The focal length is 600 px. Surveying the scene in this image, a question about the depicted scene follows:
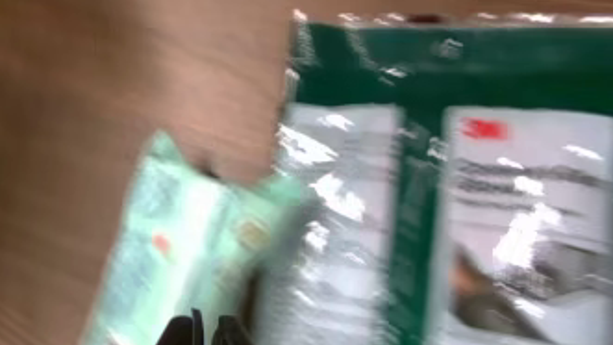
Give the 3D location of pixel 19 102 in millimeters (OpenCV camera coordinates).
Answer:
(-171, -41, 334)

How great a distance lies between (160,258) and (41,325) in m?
0.102

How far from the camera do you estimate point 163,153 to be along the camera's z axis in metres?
0.274

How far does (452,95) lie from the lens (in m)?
0.266

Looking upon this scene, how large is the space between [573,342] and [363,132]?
111mm

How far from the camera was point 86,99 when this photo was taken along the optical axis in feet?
1.055

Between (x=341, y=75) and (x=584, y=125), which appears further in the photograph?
(x=341, y=75)

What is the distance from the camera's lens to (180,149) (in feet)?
0.982

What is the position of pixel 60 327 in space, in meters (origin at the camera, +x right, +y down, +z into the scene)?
(-0.126, 0.079, 0.297)

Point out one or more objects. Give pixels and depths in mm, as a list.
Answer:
- green packet [508,253]: 245 mm
- pale packet [173,275]: 245 mm

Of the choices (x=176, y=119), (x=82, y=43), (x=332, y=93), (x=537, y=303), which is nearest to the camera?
(x=537, y=303)

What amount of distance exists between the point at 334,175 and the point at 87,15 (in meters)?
0.178

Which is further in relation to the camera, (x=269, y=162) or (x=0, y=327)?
(x=0, y=327)

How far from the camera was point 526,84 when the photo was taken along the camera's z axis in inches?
10.27

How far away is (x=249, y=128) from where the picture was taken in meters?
0.292

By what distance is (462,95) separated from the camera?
0.871 ft

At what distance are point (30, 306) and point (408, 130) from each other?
0.693 feet

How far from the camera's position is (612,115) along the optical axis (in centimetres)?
25.2
